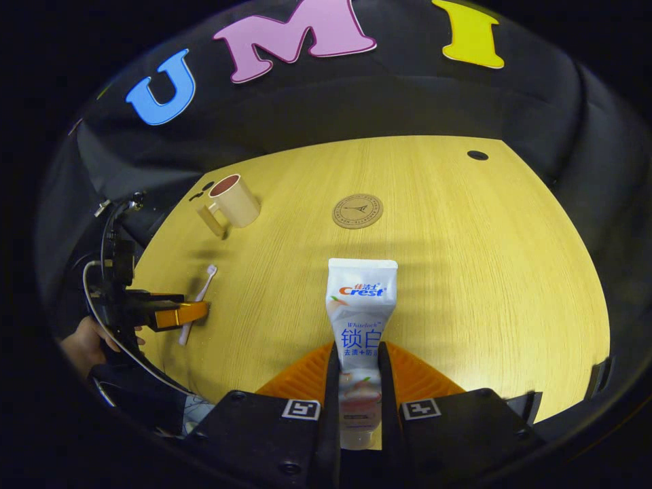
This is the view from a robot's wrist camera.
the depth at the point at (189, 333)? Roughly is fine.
Approx. 30 centimetres.
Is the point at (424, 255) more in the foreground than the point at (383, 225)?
Yep.
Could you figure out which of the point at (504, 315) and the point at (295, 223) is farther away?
The point at (295, 223).
